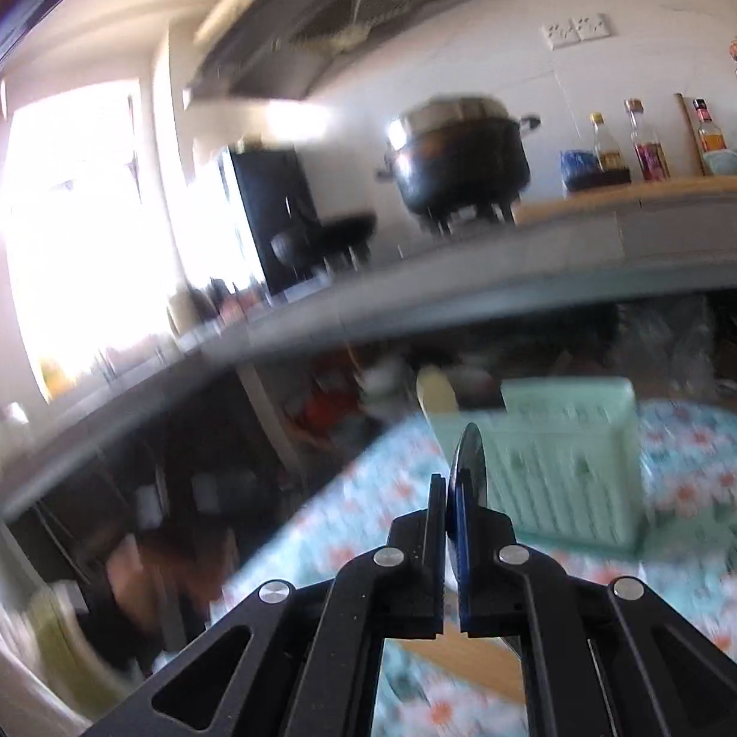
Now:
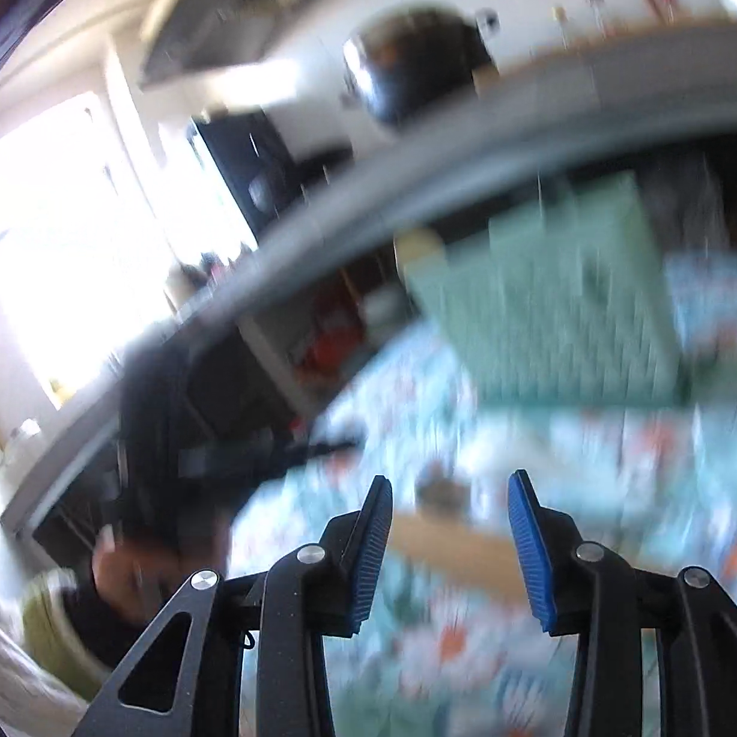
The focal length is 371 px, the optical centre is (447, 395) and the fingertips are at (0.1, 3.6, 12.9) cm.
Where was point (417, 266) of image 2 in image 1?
[437, 410]
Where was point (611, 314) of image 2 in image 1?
[590, 492]
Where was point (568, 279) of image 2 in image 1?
[561, 465]
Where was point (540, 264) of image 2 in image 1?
[540, 449]
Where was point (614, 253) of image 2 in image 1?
[600, 456]
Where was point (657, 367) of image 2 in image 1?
[619, 529]
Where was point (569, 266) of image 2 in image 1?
[564, 456]
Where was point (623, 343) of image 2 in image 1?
[596, 511]
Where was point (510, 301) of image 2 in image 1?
[514, 468]
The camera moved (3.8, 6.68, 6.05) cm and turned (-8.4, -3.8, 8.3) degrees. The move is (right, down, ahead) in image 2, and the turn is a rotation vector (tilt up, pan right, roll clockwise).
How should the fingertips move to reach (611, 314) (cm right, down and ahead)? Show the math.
Match in image 1: (590, 492)
Lens distortion: too large to triangulate
Depth by eye: about 20.2 cm
Right of the camera: about 9.8 cm
Down from the camera: about -4.8 cm
From the fingertips = (right, down, depth) - fingertips = (9.8, -4.8, 20.2) - (0.1, 3.6, 12.9) = (9.7, -8.4, 7.3) cm
Between the fingers? no
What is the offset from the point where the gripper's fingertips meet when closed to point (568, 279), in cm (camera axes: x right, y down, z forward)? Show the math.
Match in image 1: (561, 465)
Lens distortion: too large to triangulate
Depth by eye: about 20.4 cm
Right of the camera: about 7.2 cm
Down from the camera: about -6.8 cm
From the fingertips = (right, down, depth) - fingertips = (7.2, -6.8, 20.4) - (0.1, 3.6, 12.9) = (7.1, -10.4, 7.5) cm
Between the fingers? no
